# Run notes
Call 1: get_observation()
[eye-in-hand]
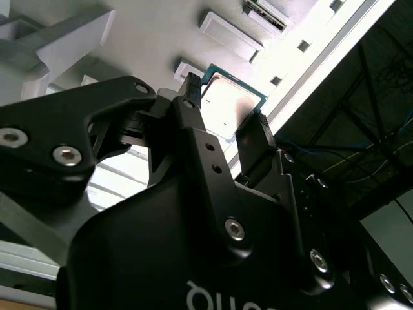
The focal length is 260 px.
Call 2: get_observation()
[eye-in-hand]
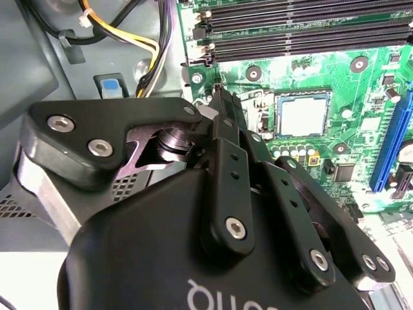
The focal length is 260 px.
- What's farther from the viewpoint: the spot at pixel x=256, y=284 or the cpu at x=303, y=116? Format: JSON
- {"answer": "cpu at x=303, y=116"}
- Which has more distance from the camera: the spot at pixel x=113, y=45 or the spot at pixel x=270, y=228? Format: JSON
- {"answer": "spot at pixel x=113, y=45"}
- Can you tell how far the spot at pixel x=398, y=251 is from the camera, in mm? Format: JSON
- {"answer_mm": 239}
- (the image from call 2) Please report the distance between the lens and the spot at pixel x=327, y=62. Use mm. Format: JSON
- {"answer_mm": 184}
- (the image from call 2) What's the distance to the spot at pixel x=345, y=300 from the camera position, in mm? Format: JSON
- {"answer_mm": 75}
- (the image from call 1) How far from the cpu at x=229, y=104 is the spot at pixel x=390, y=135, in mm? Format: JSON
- {"answer_mm": 1461}
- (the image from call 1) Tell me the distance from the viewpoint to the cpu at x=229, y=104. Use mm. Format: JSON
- {"answer_mm": 151}
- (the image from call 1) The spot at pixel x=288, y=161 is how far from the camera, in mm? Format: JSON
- {"answer_mm": 124}
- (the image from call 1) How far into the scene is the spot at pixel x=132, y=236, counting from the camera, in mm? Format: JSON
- {"answer_mm": 60}
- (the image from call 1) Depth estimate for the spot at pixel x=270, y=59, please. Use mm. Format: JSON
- {"answer_mm": 244}
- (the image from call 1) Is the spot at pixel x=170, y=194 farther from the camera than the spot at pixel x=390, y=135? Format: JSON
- {"answer": false}
